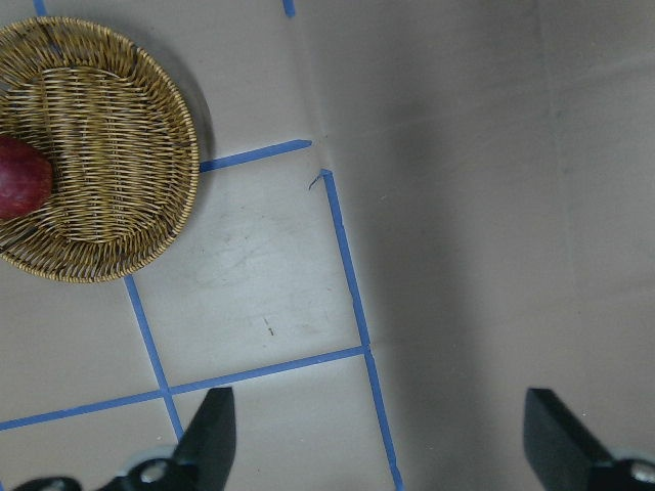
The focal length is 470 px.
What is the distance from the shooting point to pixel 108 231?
0.498 metres

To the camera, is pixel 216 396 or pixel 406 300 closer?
pixel 216 396

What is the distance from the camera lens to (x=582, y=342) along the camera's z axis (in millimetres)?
529

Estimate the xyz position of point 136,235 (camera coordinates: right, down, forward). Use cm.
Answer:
(-20.5, -0.9, 49.5)

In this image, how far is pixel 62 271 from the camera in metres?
0.480

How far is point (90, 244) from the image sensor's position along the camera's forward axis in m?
0.499

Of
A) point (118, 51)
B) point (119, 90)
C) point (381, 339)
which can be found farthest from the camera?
point (381, 339)

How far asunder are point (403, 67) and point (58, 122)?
34.9 cm

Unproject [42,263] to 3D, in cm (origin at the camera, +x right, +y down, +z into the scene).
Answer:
(-29.5, 2.0, 48.1)

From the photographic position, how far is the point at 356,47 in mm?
465

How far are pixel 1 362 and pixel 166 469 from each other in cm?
55.1

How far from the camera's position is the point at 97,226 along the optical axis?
19.55 inches

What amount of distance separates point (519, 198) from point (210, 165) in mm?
323

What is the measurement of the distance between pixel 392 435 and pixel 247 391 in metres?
0.176

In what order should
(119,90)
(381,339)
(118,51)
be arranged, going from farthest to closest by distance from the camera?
(381,339) → (119,90) → (118,51)

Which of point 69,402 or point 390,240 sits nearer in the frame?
point 390,240

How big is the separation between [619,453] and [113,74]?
2.295 feet

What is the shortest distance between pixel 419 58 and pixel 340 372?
13.55 inches

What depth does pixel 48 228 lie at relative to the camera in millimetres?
494

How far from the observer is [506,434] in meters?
0.552

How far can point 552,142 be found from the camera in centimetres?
48.4

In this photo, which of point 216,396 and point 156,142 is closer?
point 216,396

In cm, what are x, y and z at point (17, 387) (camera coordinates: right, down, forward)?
(-35.9, 16.3, 53.8)
